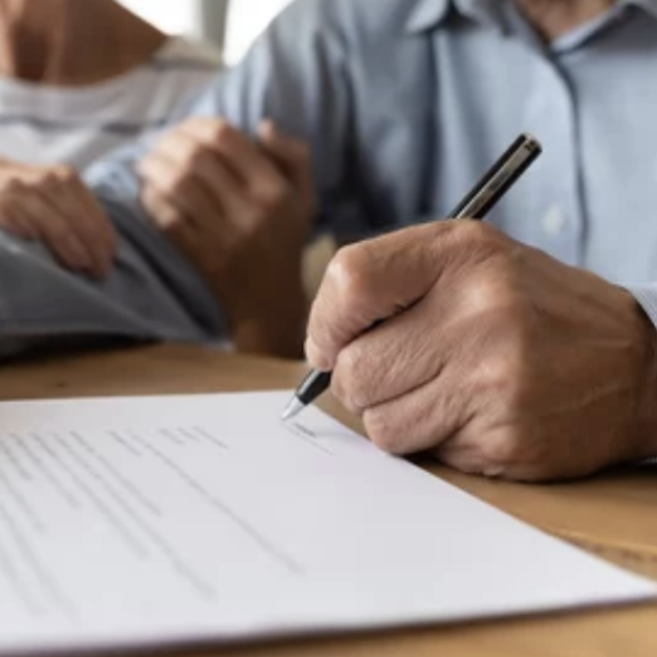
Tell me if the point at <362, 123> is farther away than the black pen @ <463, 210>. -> yes
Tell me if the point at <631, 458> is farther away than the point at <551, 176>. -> no
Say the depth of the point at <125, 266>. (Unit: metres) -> 0.881 m
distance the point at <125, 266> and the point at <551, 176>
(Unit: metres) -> 0.212 m
